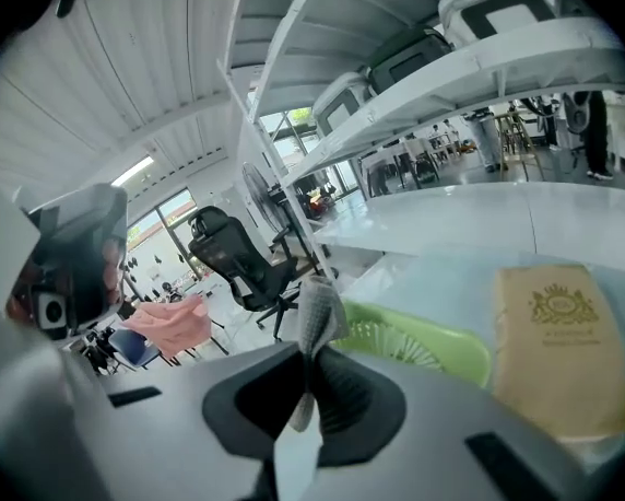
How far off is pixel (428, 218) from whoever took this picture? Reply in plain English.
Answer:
About 0.52 metres from the camera.
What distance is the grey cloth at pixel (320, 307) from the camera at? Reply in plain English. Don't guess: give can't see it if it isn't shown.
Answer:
That's 0.09 metres.
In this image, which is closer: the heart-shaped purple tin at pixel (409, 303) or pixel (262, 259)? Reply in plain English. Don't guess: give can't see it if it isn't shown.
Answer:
can't see it
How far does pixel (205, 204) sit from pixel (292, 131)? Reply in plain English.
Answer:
That's roughly 3.24 metres.
